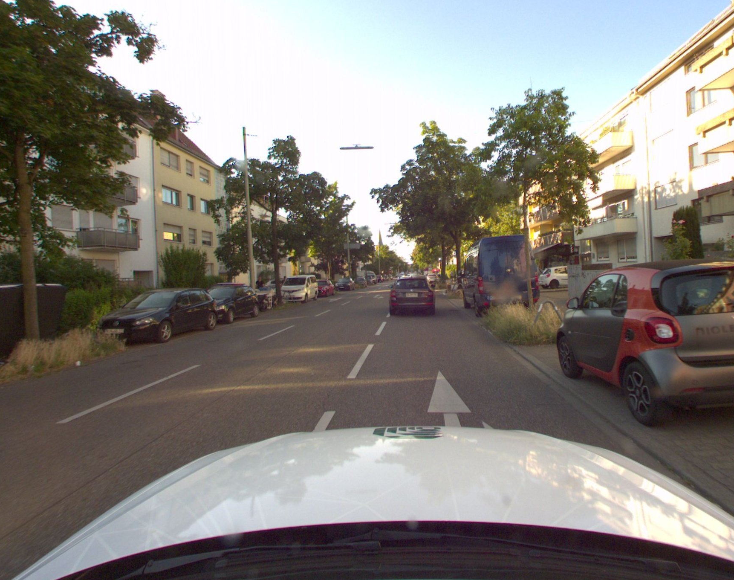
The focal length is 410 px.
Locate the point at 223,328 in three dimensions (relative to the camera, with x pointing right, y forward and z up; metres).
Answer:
(-5.08, 15.51, -1.35)

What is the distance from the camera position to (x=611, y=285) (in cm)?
447

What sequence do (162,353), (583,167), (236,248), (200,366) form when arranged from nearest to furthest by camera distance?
(200,366), (583,167), (162,353), (236,248)

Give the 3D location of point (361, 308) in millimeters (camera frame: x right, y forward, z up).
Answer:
(-169, 18950, -822)

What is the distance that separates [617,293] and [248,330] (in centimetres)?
1160

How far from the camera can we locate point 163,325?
40.1 ft

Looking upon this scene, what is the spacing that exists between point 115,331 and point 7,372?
10.1ft

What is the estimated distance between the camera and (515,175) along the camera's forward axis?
11.0 metres

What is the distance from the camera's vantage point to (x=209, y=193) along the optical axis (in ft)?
124

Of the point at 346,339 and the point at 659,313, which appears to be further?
the point at 346,339

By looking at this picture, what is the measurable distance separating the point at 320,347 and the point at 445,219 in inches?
774

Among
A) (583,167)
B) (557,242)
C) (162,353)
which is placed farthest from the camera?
(557,242)

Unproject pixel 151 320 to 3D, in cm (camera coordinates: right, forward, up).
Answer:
(-576, 1179, -81)

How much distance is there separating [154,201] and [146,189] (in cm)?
89

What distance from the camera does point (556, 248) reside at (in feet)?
125

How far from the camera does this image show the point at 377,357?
7666 mm

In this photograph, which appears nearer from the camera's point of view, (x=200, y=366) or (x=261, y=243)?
(x=200, y=366)

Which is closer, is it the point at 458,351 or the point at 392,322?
the point at 458,351

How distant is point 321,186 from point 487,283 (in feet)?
55.7

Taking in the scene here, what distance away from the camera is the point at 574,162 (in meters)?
8.48

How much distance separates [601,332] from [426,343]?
473 cm

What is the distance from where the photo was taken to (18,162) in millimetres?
9123

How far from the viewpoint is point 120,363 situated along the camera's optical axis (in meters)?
9.35
